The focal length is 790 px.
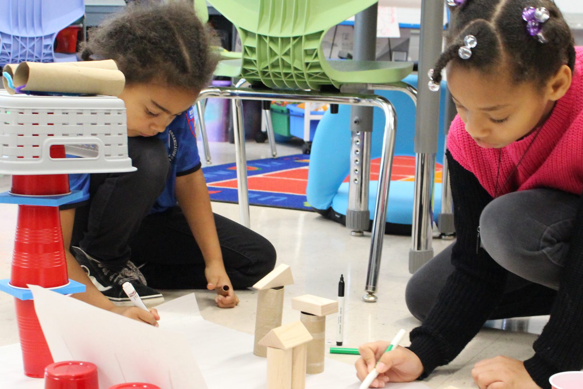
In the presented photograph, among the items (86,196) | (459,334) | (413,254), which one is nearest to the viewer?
(459,334)

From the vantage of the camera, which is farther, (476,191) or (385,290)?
(385,290)

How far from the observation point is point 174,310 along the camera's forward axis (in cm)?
148

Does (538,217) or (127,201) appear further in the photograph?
(127,201)

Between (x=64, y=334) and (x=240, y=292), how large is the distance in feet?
2.70

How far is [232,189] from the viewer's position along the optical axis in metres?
3.06

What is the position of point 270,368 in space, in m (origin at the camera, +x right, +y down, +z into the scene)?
(-0.03, 0.24, 1.09)

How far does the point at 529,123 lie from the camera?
108 centimetres

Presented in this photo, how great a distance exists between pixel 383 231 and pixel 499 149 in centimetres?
47

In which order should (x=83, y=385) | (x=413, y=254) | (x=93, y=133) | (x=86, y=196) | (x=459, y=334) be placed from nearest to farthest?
(x=83, y=385) < (x=93, y=133) < (x=459, y=334) < (x=86, y=196) < (x=413, y=254)

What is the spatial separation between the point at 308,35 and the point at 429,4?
0.31 meters

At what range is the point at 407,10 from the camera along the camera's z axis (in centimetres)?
495

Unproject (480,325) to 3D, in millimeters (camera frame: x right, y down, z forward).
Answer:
(304, 210, 1242)

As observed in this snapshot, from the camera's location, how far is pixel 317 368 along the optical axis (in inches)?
46.8

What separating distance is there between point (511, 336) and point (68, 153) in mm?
854

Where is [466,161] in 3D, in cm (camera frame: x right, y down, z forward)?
(29, -5, 128)

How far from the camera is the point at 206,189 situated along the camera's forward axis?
5.46 ft

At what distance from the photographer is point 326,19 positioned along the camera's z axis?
1595 mm

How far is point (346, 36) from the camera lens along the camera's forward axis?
5224mm

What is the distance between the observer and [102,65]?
1.07 meters

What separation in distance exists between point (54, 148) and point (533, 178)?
725mm

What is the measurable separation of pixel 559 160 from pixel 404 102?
1.61 m

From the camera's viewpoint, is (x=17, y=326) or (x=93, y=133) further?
(x=17, y=326)
